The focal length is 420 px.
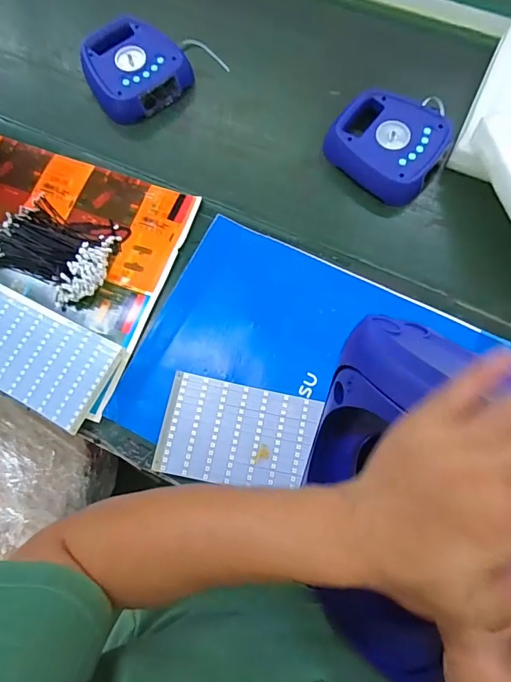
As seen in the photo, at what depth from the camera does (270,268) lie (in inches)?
24.12

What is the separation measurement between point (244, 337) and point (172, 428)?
0.16 m

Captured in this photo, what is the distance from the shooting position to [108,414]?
0.58 metres

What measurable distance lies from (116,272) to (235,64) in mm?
401

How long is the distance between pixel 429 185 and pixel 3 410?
90.9cm

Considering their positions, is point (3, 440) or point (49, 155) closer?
point (49, 155)

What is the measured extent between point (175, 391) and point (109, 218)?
29.7cm

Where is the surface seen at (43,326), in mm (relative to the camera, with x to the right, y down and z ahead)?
(-307, -21, 613)

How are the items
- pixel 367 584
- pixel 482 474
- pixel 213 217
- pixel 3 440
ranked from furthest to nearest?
pixel 3 440 → pixel 213 217 → pixel 367 584 → pixel 482 474

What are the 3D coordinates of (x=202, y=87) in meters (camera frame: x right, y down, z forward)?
(-0.089, -0.428, 0.713)

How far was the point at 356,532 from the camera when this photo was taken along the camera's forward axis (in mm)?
223

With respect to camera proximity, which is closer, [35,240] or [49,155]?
[35,240]

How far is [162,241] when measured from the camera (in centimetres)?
63.5

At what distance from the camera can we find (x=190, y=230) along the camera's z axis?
0.64 meters

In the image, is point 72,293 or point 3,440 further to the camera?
point 3,440

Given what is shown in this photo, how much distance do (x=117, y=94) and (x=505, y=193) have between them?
1.968ft

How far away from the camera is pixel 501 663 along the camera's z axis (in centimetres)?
23.2

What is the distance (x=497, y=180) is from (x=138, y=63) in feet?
1.93

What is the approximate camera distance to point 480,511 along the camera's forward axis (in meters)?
0.19

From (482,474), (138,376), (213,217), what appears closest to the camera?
(482,474)

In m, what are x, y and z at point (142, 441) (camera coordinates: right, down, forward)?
(-0.152, 0.134, 0.566)

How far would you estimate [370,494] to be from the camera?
0.23 m

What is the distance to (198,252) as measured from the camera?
0.63 m
